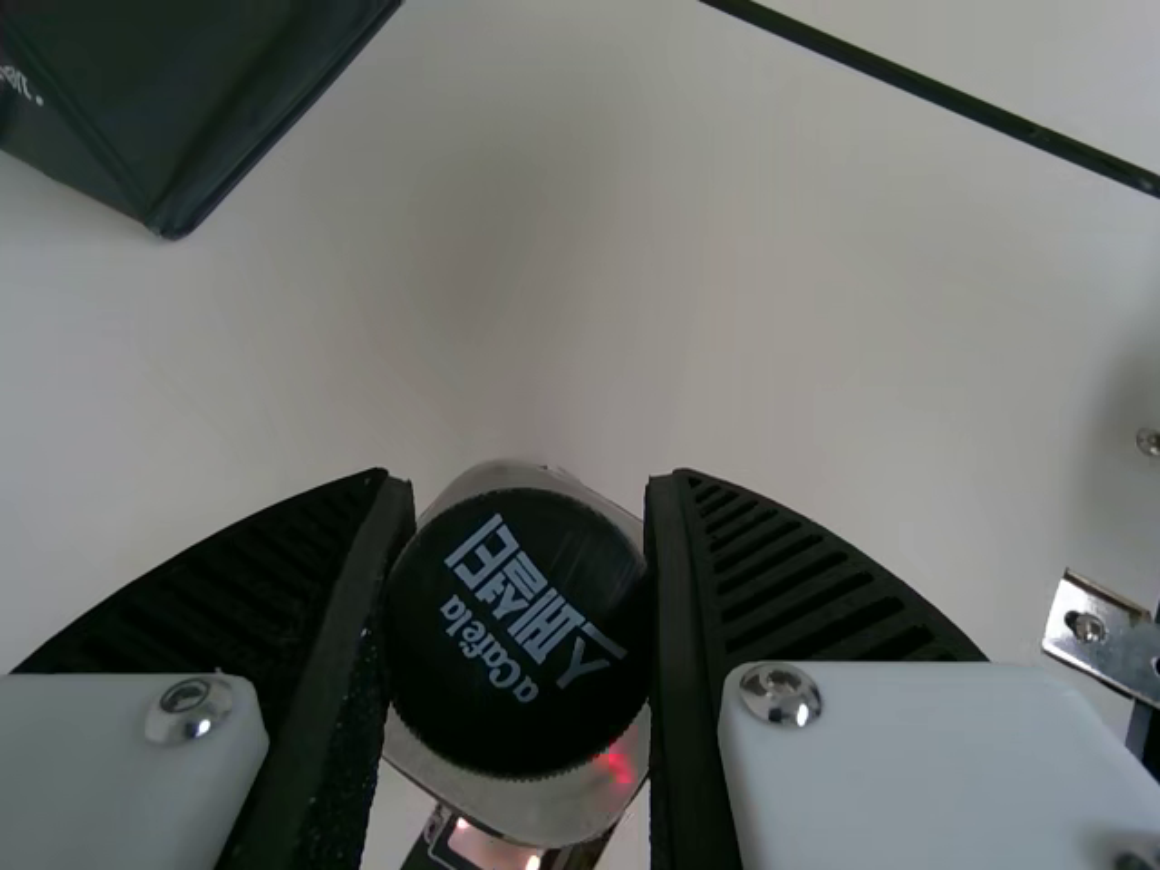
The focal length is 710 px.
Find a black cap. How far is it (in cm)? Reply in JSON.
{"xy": [517, 615], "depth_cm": 9.6}
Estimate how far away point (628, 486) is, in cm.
30.2
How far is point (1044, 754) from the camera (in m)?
0.062
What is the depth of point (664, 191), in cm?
35.5
